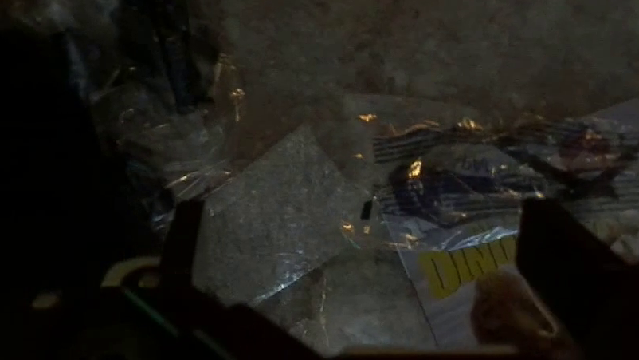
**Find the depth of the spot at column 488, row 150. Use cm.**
35.3cm

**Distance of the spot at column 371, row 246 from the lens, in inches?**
15.2in

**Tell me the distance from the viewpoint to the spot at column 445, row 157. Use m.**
0.357m

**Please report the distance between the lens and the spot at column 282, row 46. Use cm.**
33.7cm

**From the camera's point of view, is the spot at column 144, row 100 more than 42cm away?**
no

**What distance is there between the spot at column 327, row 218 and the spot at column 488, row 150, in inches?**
4.2in

